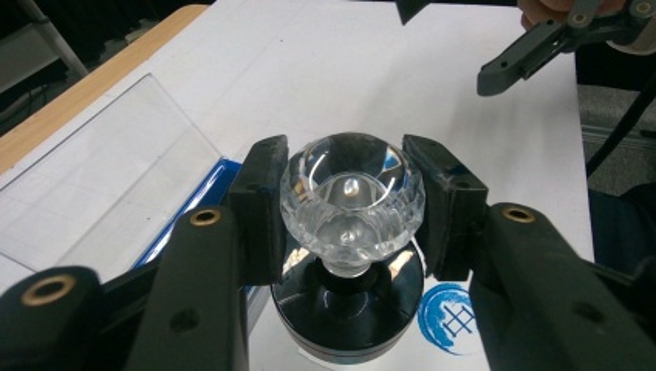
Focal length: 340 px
The point at (252, 347) appears at a camera distance of 200 mm.
The point at (296, 102) appears at a camera distance of 347 mm.
The point at (413, 339) appears at a camera distance of 194 mm.
The point at (486, 286) appears at a camera distance of 75 mm.
The point at (333, 81) appears at a camera distance of 365 mm.
